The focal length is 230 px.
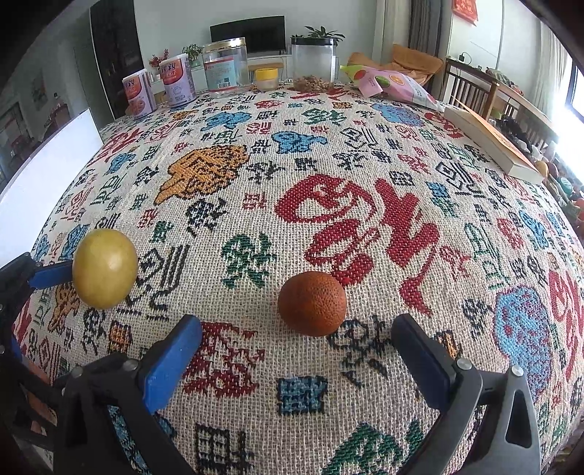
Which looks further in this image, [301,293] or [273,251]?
[273,251]

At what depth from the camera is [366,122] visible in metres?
0.26

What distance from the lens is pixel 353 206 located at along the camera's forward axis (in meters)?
0.16

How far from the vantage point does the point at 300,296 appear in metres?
0.09

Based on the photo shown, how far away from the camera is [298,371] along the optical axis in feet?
0.32

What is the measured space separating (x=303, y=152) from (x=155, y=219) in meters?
0.15

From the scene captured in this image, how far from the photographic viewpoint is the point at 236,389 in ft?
0.31

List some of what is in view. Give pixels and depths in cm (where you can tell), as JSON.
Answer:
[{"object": "book", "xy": [493, 146]}, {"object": "yellow fruit", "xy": [105, 268], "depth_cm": 9.6}, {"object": "russet orange", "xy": [312, 303], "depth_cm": 9.1}]

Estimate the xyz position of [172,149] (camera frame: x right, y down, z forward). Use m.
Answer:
(-0.158, -0.130, 0.236)

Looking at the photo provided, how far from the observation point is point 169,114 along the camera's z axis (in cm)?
34.1

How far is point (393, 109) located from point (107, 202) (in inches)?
17.91

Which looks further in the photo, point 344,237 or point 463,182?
point 463,182

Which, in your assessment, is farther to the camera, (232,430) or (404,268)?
(404,268)

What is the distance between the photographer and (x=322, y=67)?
1.037ft

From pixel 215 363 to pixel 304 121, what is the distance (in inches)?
11.03

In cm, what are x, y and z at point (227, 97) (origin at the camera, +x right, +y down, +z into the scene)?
(-13.8, -31.2, 36.4)

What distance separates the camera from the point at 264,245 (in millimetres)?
143

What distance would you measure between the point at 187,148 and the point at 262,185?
139 mm
